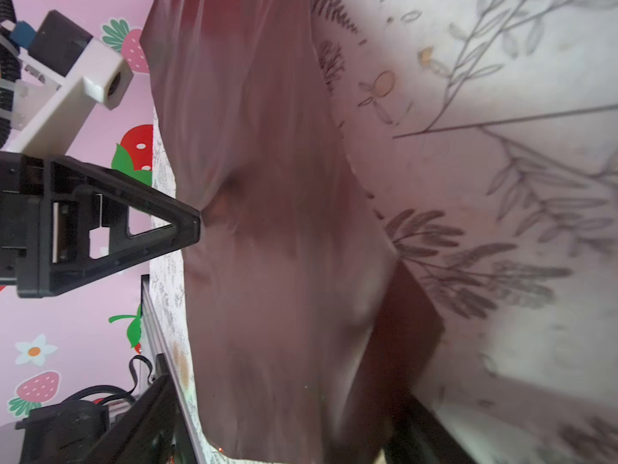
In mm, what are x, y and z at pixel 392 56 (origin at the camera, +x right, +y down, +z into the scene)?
(28, -55, 100)

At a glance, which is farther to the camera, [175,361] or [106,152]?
[106,152]

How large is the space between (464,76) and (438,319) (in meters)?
0.07

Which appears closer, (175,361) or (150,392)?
(150,392)

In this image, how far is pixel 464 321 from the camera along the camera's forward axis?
0.281ft

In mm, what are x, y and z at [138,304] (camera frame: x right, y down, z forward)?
(-368, 145, 587)

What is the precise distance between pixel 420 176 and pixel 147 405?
9.9 cm

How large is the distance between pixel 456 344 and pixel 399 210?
4.0cm

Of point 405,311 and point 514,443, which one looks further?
point 405,311

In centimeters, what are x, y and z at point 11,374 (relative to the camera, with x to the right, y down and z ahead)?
(-54.9, 24.6, 47.9)

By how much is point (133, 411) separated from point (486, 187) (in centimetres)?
10.5

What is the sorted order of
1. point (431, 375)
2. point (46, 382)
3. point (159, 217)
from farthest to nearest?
point (46, 382) → point (159, 217) → point (431, 375)

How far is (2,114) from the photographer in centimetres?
15.7

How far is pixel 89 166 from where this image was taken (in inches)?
5.44

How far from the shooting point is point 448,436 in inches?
2.72

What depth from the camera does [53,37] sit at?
15.4 centimetres

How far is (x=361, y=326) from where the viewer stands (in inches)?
4.49

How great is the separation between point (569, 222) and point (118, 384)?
2.596ft

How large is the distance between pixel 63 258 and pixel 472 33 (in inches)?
7.24

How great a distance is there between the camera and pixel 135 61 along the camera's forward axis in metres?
0.47

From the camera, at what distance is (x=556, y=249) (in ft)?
0.23

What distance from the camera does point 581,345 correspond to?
68mm

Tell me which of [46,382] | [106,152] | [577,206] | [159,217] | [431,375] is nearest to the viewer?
[577,206]
